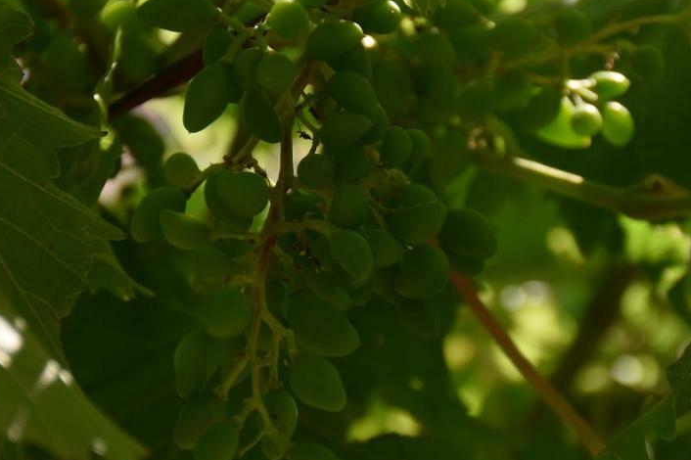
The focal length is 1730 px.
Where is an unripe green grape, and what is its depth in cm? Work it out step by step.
Location: (178, 10)
Opposite edges: (137, 11), (217, 10)
Apparent size = √((217 - 137)² + (11 - 10)²) = 80 px
Actual size ≈ 1.4 cm
Distance from the camera = focal length × actual size / apparent size = 1730 × 1.4 / 80 = 30.3 cm
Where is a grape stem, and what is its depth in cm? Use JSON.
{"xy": [641, 197], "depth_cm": 35.8}
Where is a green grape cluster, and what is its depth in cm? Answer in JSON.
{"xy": [335, 167], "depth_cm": 29.6}
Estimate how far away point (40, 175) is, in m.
0.29
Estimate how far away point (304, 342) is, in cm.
29.3
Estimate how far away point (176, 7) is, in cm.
29.3
